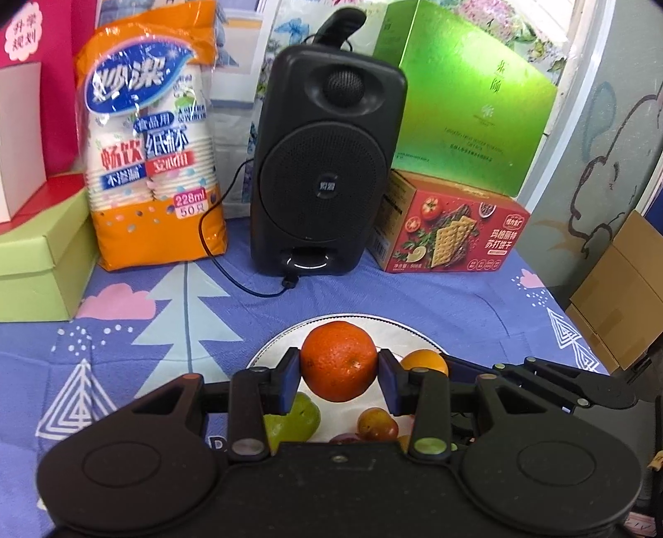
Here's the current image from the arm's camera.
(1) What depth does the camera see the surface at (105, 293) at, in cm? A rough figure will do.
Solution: 24
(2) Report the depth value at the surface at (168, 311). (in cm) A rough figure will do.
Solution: 25
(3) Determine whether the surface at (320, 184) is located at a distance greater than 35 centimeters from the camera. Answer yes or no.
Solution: no
